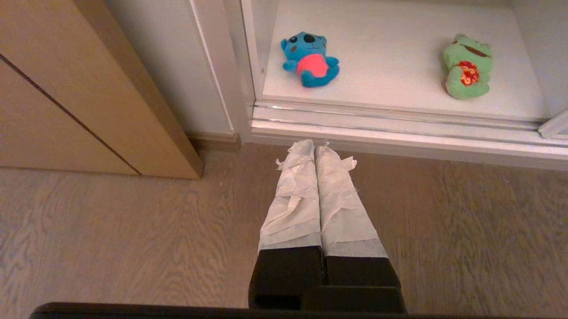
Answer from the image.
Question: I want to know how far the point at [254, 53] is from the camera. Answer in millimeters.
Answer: 672 millimeters

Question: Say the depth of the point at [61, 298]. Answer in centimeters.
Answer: 64.4 centimeters

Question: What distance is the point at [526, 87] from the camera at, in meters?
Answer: 0.810 meters

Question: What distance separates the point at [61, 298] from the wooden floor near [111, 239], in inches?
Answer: 6.0 inches

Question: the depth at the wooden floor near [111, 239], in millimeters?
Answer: 716 millimeters

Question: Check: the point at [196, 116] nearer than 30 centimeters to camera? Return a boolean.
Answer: false

